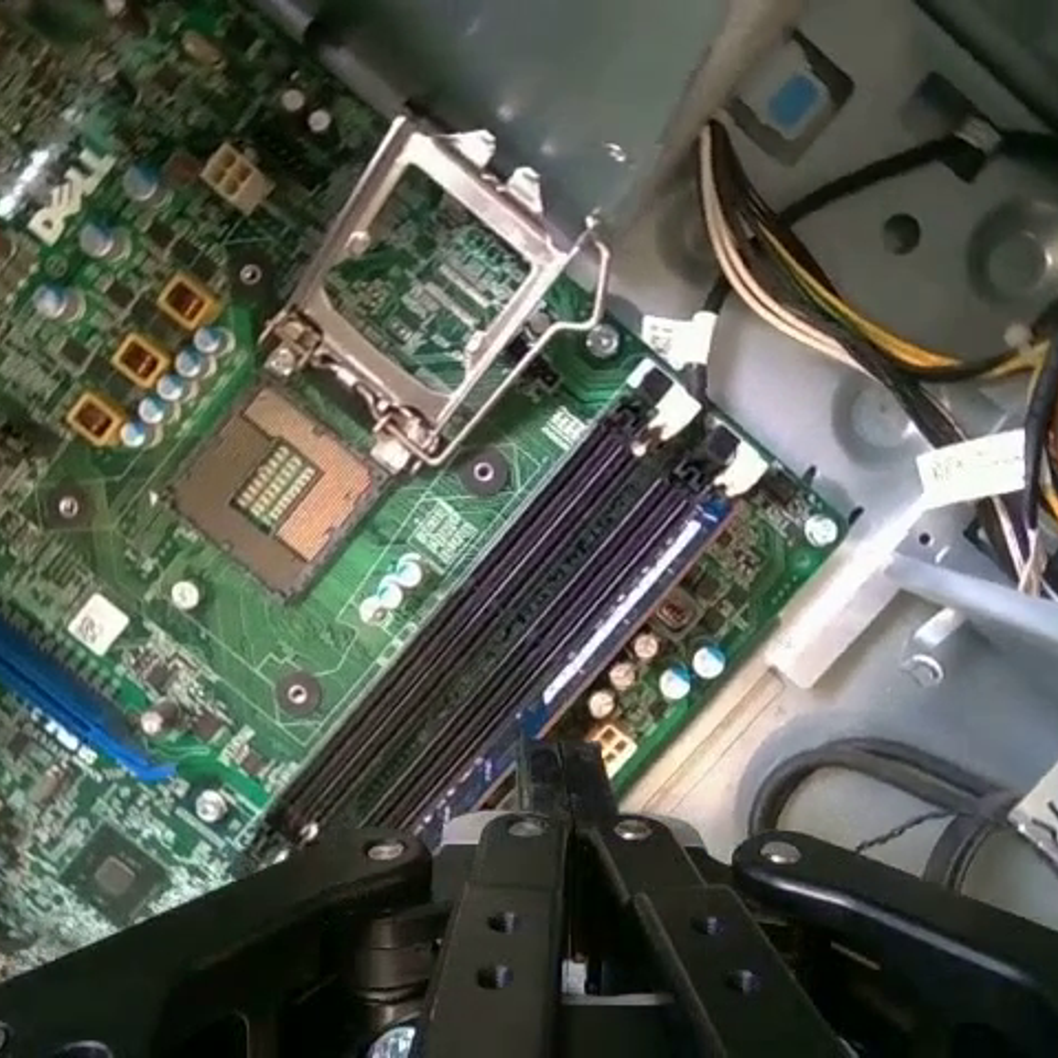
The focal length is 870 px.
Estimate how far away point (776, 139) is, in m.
0.215
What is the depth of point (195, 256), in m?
0.211
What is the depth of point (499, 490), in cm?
21.7
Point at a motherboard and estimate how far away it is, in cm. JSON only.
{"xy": [230, 333], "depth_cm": 21.4}
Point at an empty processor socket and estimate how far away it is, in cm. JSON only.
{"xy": [287, 472], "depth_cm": 21.8}
